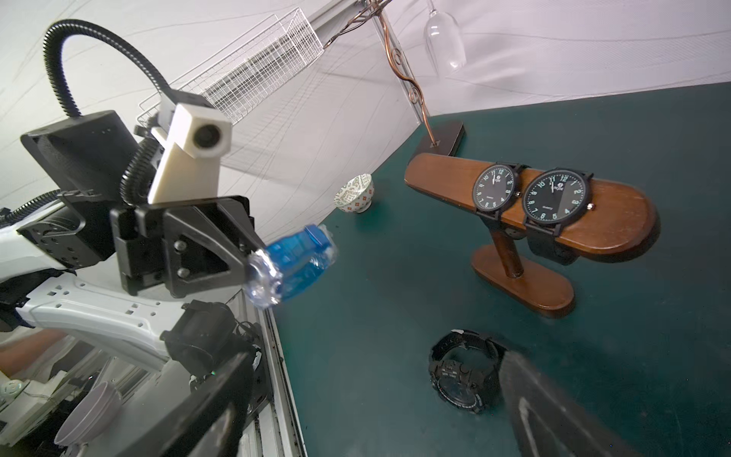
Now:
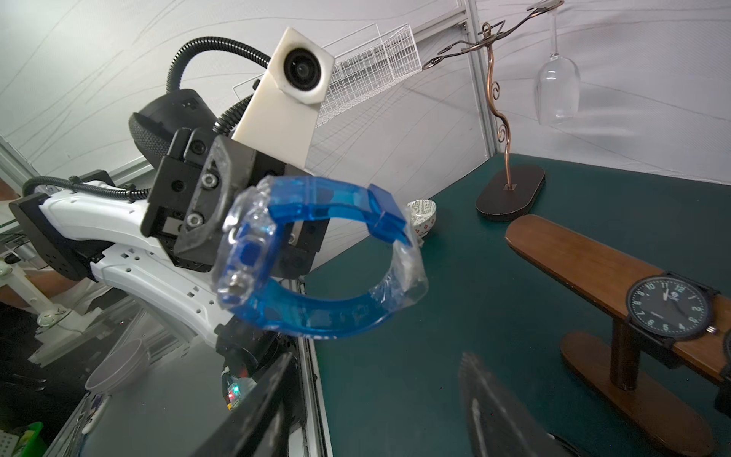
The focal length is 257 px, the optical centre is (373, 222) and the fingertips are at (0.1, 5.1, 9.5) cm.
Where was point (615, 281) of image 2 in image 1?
[469, 183]
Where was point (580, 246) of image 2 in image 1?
[449, 165]
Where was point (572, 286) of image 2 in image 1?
[444, 199]
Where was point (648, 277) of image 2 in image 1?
[485, 171]
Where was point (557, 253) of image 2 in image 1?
[435, 178]
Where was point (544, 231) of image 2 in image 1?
[428, 163]
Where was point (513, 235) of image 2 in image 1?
[409, 174]
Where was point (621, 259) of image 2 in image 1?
[474, 165]
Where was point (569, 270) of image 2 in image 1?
[443, 188]
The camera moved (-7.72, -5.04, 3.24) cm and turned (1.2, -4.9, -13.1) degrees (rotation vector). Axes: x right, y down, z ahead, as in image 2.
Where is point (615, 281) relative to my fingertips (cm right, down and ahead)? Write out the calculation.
In image 1: (469, 183)
Lens distortion: small
With the camera's turn undone = (469, 183) rotated by (-1.2, 4.9, 13.1) degrees = (501, 213)
Parallax in x = 501 − 615 = -114 px
Pixels from centre = 501 − 373 = 128 px
Depth = (focal length × move right − pixels from centre × move ahead) / parallax = (257 × (-7.72) − 128 × 3.24) / (-114) = (-1984.04 − 414.72) / (-114) = -2398.76 / (-114) = 21.0 cm
Right of the camera ≈ 19.8 cm
Down from the camera ≈ 4.5 cm
Offset = (right, down, depth) − fingertips = (19.8, 4.5, 21.0) − (0.1, 5.1, 9.5) = (19.7, -0.6, 11.5) cm
If I closed now, would that point be between the fingertips? no
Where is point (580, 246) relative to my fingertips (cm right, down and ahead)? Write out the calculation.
In image 1: (449, 165)
Lens distortion: small
With the camera's turn undone = (449, 165) rotated by (-1.2, 4.9, 13.1) degrees = (484, 191)
Parallax in x = 484 − 580 = -96 px
Pixels from centre = 484 − 373 = 111 px
Depth = (focal length × move right − pixels from centre × move ahead) / parallax = (257 × (-7.72) − 111 × 3.24) / (-96) = (-1984.04 − 359.64) / (-96) = -2343.68 / (-96) = 24.4 cm
Right of the camera ≈ 19.7 cm
Down from the camera ≈ 2.1 cm
Offset = (right, down, depth) − fingertips = (19.7, 2.1, 24.4) − (0.1, 5.1, 9.5) = (19.6, -3.0, 14.9) cm
If I closed now, would that point be between the fingertips? no
